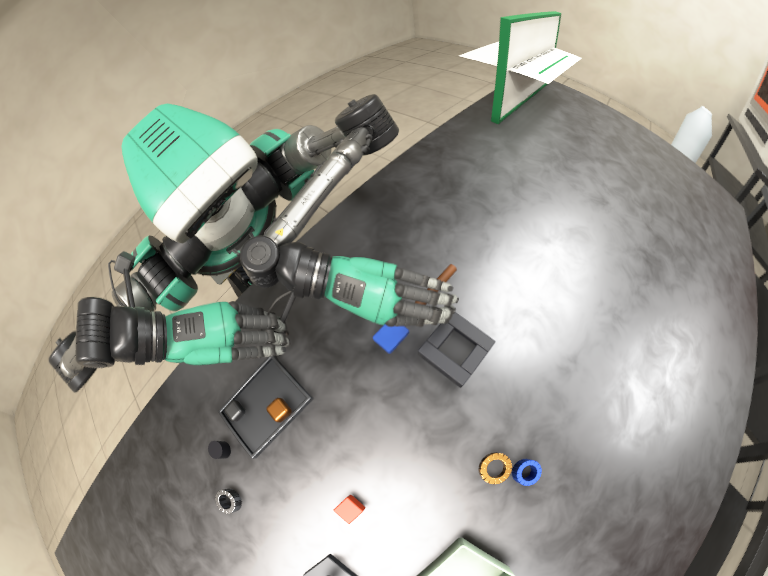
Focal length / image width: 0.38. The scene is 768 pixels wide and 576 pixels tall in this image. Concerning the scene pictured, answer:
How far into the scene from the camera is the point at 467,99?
90.16 inches

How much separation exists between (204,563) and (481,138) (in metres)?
1.070

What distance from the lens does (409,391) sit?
1.287ft

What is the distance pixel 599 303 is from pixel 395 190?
17.55 inches

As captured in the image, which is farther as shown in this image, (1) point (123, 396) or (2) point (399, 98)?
(2) point (399, 98)

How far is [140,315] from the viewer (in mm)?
235

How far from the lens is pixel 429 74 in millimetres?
2648

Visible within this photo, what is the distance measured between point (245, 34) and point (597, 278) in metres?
3.525

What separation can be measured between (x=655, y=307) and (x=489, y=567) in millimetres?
523

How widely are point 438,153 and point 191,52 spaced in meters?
2.970

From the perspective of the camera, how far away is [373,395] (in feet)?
1.298

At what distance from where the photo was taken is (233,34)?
187.6 cm

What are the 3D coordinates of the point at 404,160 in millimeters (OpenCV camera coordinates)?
(46, -288, 616)

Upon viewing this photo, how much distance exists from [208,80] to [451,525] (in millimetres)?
3522

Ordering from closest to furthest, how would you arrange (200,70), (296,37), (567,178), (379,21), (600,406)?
(600,406)
(567,178)
(200,70)
(296,37)
(379,21)

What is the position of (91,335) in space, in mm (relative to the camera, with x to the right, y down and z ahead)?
(-294, 48, 185)

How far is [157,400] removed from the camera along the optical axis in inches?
16.52

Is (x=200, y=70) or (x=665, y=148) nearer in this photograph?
(x=665, y=148)

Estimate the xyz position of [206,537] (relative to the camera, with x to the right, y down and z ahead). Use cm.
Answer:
(-29.8, 41.9, 29.6)

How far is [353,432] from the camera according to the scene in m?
0.374

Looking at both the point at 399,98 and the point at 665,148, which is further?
the point at 399,98

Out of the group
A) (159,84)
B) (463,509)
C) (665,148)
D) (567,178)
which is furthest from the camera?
(159,84)

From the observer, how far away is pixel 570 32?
202.0 cm
